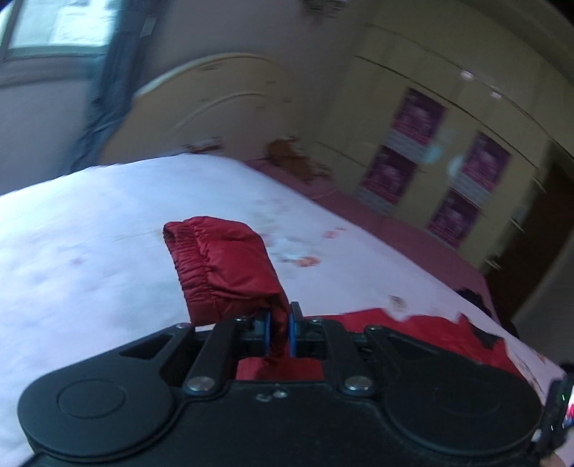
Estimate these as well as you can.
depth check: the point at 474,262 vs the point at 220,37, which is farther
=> the point at 474,262
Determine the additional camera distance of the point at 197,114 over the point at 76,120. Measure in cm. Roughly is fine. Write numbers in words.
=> thirty-nine centimetres
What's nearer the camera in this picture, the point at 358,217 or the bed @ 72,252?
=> the bed @ 72,252
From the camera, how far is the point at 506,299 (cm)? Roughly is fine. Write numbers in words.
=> two hundred thirty-three centimetres
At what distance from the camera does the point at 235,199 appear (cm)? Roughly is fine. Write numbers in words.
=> fifty-three centimetres
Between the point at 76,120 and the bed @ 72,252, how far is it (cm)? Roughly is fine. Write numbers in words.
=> sixty-five centimetres
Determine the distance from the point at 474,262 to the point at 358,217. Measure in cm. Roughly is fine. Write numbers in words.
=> one hundred fifty-one centimetres
